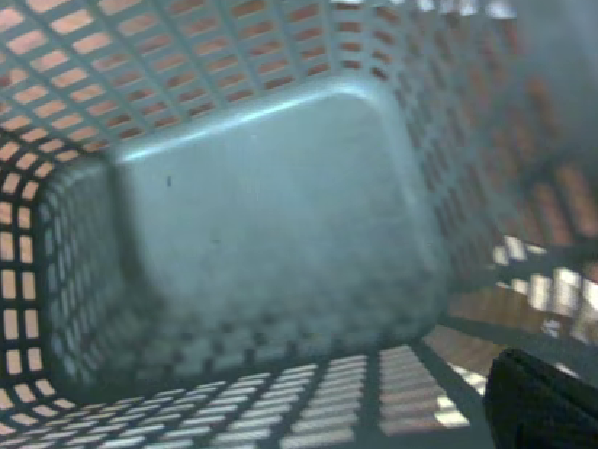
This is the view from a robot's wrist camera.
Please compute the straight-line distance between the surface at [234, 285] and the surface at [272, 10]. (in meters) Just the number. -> 0.219
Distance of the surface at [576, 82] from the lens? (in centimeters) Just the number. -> 16.7
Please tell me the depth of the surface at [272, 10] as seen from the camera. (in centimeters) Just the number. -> 32.9
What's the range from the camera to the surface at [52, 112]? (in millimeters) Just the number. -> 372
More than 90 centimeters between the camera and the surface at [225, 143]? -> No
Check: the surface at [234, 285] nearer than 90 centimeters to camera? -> Yes
